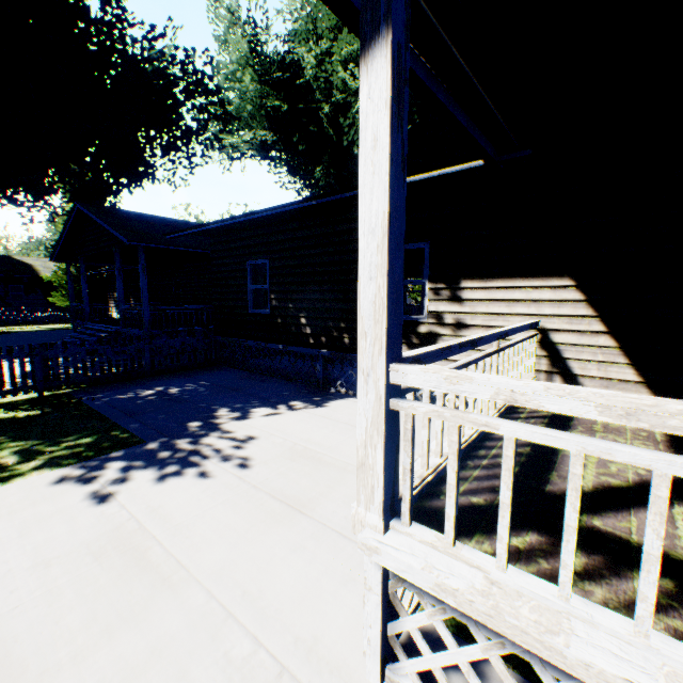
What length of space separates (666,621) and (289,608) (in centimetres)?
236

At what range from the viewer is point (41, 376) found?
27.7ft

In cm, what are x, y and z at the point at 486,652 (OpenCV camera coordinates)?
(75, 161, 177)

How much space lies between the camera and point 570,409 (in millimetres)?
1406

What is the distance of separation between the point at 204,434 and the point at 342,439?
247cm

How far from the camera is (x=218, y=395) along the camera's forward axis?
337 inches

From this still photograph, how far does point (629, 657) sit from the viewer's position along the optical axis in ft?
4.31

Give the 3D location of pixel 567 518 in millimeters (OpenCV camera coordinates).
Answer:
(970, 759, 1468)

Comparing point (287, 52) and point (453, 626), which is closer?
point (453, 626)

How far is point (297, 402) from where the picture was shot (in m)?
7.97

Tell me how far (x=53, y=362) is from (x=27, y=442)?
372cm

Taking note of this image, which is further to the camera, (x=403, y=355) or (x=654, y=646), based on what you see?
(x=403, y=355)

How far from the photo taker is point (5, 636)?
8.12ft

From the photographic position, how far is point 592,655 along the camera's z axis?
1.32 metres

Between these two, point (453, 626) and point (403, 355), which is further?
point (453, 626)

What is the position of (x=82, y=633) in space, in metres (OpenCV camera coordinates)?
(-1.89, 2.14, 2.50)

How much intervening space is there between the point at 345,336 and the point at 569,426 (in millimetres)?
5312

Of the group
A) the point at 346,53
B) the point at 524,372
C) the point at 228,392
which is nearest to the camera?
the point at 524,372

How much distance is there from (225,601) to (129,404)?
20.9ft

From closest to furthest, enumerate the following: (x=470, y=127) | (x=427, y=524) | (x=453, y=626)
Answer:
(x=427, y=524) → (x=453, y=626) → (x=470, y=127)

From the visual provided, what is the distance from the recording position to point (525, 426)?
5.11 feet

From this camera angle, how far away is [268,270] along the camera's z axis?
1000cm

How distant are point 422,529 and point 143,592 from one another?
98.4 inches
